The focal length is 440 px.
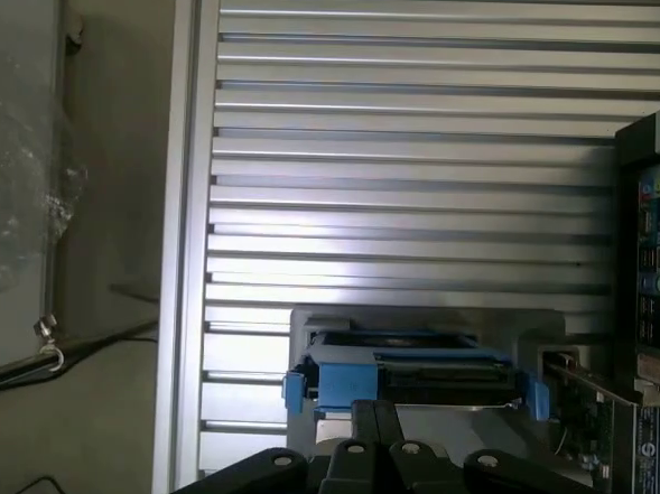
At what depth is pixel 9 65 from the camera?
112.3 cm

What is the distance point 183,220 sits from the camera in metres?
0.367

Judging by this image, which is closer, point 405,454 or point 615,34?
point 405,454

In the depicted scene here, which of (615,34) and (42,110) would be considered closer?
(615,34)

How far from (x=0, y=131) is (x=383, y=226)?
42.99 inches

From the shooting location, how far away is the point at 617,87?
13.72 inches

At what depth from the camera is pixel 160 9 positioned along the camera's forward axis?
1252 mm

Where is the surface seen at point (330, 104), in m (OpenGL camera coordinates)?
(0.000, 0.117, -0.362)

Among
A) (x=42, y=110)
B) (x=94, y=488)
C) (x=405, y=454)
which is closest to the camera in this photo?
(x=405, y=454)

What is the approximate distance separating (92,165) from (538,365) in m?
1.277

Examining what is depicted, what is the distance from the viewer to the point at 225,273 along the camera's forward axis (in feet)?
1.188

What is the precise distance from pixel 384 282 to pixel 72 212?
105.6cm

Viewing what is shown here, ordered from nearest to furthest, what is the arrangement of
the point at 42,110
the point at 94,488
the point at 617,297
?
1. the point at 617,297
2. the point at 42,110
3. the point at 94,488

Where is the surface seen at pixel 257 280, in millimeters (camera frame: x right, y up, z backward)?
(-59, -27, -360)

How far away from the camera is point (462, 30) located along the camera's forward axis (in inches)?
14.09

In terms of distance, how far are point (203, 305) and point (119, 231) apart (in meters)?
0.991

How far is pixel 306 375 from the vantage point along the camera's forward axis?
199mm

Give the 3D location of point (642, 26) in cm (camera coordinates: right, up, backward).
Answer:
(25.4, 17.9, -34.8)

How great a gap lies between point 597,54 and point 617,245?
0.515 ft

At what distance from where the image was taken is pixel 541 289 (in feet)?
1.138

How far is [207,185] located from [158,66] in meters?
1.064

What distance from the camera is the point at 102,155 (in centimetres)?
123.9

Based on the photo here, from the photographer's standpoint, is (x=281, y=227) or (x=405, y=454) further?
(x=281, y=227)
